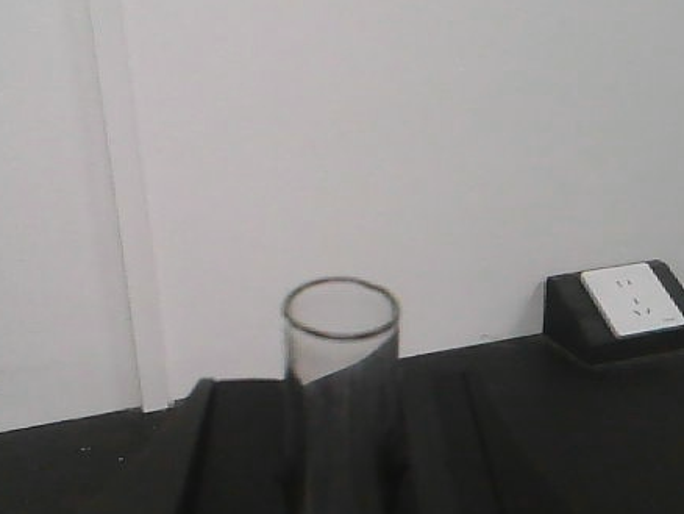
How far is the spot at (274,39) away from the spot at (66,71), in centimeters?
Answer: They're about 18.0 centimeters apart.
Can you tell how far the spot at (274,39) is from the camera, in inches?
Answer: 27.2 inches from the camera.
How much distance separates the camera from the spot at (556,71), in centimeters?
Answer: The depth is 78.9 centimeters.
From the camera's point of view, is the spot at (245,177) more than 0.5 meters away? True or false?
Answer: true
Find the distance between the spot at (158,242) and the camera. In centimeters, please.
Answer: 71.4 centimeters from the camera.
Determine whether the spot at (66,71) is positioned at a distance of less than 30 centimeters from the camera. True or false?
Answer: false
